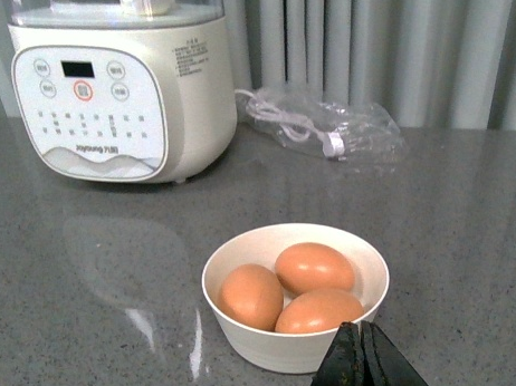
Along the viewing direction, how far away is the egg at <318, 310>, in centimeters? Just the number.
25.7
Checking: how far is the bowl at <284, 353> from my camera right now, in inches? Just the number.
9.8
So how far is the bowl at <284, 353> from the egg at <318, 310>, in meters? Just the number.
0.031
